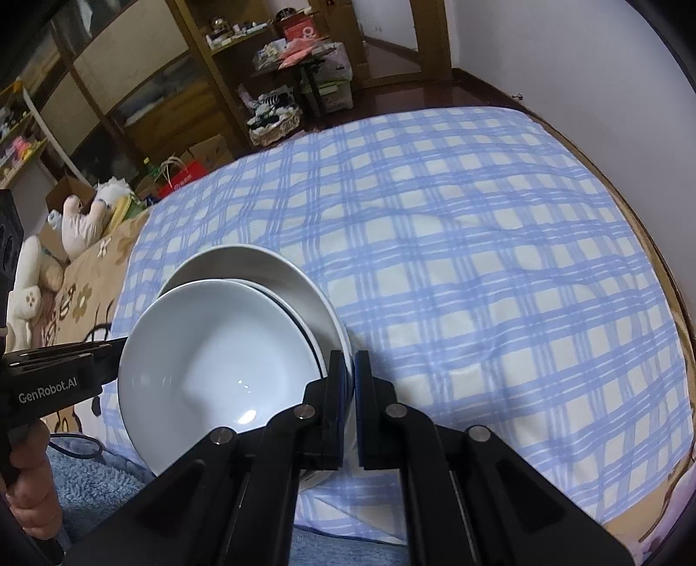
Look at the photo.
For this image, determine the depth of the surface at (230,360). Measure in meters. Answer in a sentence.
The distance between the lens and the surface at (230,360) is 0.134m.
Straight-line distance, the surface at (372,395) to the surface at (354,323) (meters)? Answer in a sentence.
The straight-line distance between the surface at (372,395) and the surface at (354,323) is 0.165m.
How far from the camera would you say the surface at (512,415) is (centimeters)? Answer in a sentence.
The surface at (512,415) sits 17.4cm from the camera.
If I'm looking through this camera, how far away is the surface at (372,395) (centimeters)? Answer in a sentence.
The surface at (372,395) is at a depth of 8.6cm.
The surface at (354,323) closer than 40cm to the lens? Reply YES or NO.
YES
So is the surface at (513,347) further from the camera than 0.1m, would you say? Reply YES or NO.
YES
